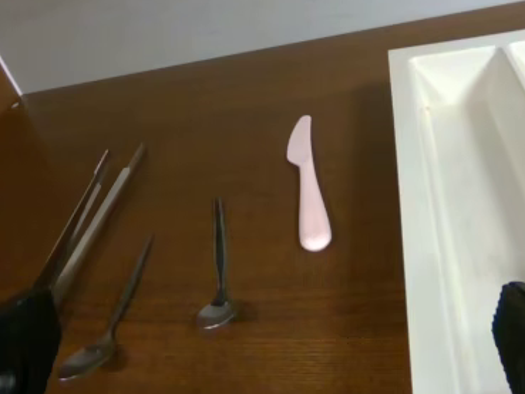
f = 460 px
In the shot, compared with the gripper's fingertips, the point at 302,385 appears lower.
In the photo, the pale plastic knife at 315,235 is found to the right of the gripper.
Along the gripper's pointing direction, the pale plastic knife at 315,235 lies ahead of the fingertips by 0.186 m.
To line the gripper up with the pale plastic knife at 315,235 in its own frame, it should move 0.024 m right and 0.122 m down.
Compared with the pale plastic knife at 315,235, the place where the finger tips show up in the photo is lower.
